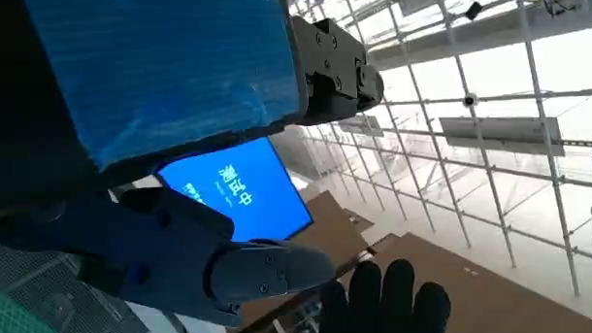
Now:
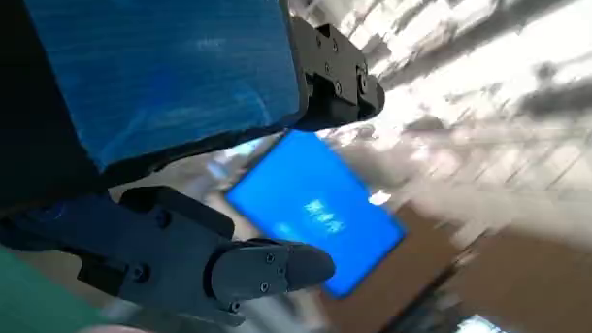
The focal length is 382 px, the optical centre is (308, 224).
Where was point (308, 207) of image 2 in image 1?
[221, 172]
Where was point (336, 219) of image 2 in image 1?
[248, 191]
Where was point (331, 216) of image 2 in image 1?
[244, 187]
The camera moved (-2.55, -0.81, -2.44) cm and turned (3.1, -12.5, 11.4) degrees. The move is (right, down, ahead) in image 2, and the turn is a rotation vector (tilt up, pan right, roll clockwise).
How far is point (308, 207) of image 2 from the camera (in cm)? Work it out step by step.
Same point in image 1: (221, 172)
Lens distortion: small
Without the rotation = (221, 172) rotated by (-3.1, 12.5, -11.4) degrees = (299, 203)
Parallax in x = 299 − 308 = -9 px, too small to triangulate
Depth by eye ≈ 143.6 cm
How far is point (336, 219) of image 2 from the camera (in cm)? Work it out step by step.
Same point in image 1: (248, 191)
Lens distortion: small
Without the rotation = (248, 191) rotated by (-3.1, 12.5, -11.4) degrees = (328, 216)
Parallax in x = 328 − 336 = -8 px, too small to triangulate
Depth by eye ≈ 144.6 cm
